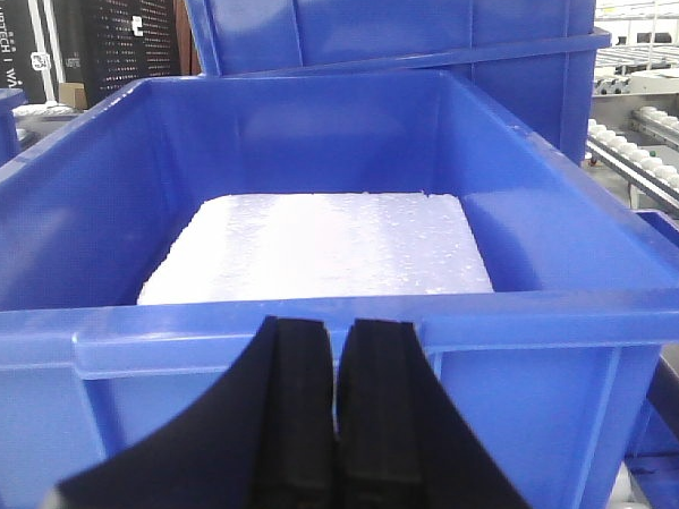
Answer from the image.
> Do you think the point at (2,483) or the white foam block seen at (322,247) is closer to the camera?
point at (2,483)
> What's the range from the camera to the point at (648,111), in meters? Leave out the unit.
1.267
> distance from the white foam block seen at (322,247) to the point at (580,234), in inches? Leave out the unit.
8.1
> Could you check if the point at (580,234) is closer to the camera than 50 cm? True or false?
True.
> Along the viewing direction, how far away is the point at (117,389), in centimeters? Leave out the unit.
21.7
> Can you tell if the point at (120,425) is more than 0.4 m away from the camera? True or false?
False.
